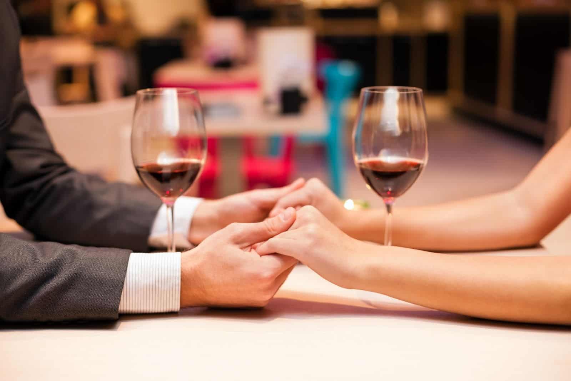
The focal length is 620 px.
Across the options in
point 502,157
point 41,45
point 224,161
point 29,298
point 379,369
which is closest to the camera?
point 379,369

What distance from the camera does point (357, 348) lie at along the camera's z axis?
720mm

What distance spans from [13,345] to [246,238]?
323 millimetres

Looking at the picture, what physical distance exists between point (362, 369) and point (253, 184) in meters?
2.55

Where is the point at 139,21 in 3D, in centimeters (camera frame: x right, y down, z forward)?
(-283, -326, 1205)

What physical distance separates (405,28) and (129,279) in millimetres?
9601

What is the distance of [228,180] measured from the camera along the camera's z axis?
371 cm

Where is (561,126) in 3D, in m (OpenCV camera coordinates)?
(2.02, -0.47, 4.56)

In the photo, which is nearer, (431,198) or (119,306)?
(119,306)

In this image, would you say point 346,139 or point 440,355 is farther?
point 346,139

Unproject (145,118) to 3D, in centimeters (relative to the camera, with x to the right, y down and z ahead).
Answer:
(-20, -10, 90)

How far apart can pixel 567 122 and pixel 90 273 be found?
4.24 m

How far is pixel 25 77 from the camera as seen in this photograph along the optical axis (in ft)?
17.3

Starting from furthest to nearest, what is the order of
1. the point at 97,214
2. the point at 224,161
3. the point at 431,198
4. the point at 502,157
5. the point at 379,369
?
the point at 502,157 > the point at 431,198 > the point at 224,161 > the point at 97,214 > the point at 379,369

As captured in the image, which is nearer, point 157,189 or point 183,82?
point 157,189

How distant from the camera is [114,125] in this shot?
2400mm

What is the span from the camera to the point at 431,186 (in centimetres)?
484

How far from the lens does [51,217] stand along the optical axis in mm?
1229

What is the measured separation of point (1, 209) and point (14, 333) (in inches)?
57.9

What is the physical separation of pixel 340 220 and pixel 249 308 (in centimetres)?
34

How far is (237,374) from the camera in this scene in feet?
2.17

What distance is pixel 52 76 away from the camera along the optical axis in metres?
6.01

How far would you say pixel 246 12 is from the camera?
31.7 ft
